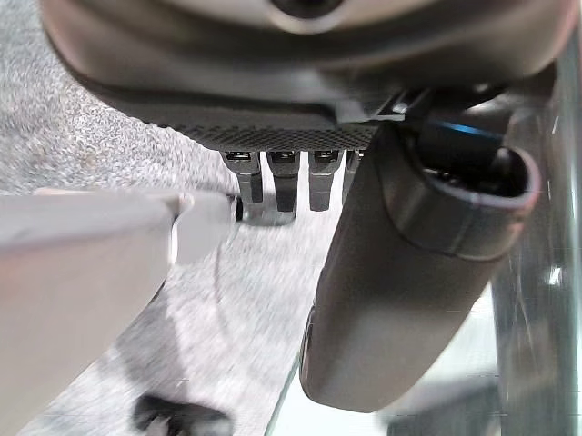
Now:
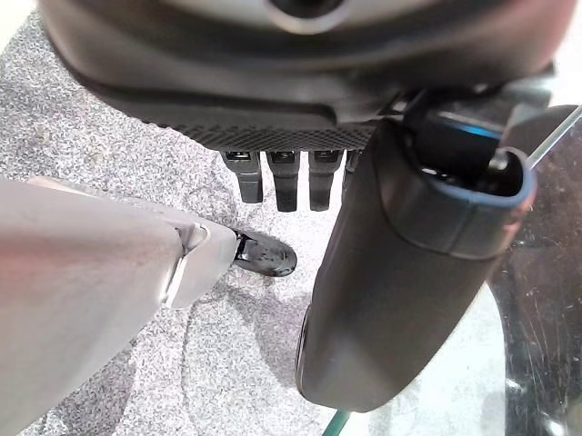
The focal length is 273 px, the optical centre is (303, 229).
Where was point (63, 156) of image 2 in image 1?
[62, 166]
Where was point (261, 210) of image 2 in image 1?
hidden
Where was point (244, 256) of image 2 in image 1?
[246, 216]
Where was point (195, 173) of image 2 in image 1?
[180, 149]
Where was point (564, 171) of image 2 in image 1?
hidden
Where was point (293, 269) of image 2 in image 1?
[295, 216]
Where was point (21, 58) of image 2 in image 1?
out of view
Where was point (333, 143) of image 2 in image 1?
on the gripper
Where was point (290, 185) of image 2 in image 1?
on the gripper
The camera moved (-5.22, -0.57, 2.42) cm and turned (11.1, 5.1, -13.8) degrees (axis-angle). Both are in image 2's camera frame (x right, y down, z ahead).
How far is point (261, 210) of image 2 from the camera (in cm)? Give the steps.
In image 1: hidden, so can't triangulate
Estimated depth ≈ 54.0 cm
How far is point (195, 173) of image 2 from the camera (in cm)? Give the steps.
In image 1: (180, 149)
Lens distortion: small
Corrected for the turn = (180, 149) rotated by (-11.1, -5.1, 13.8) degrees = (173, 172)
Disparity in x = 173 − 195 = -22 px
Pixels from centre = 173 − 303 = -130 px
Depth = (focal length × move right − pixels from centre × move ahead) ÷ disparity = (273 × (-5.22) − (-130) × 2.42) ÷ (-22) = (-1425.06 − (-314.6)) ÷ (-22) = -1110.46 ÷ (-22) = 50.5 cm
